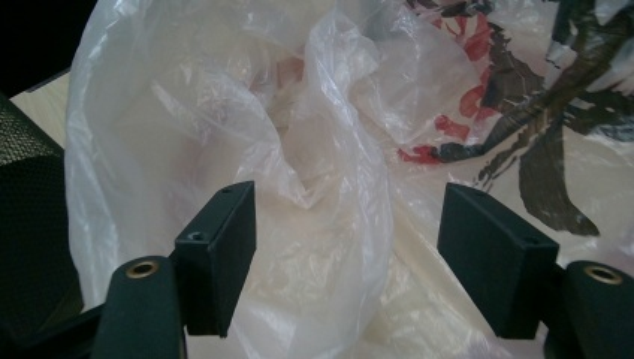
Who is nearer to the camera, the surface at [316, 228] or the surface at [530, 280]?
The surface at [530, 280].

Quick one: the surface at [195, 322] nearer the lens than the surface at [323, 229]? Reply YES or NO.
YES.

Please give distance of the surface at [423, 240] from the surface at [323, 229].
5.5 centimeters.

At what distance from the camera does the surface at [450, 196] appear?
10.1 centimeters.

How far away does the surface at [543, 281] sit from the point where this was shot?
7.1 centimeters.

depth from camera for the surface at [423, 240]
17.5 centimeters.

dist the surface at [530, 280] to the surface at [543, 281]?
0.3 centimeters.

Taking depth into account, what's the distance between the surface at [316, 228] and the surface at [450, 196]?
9.9 centimeters.

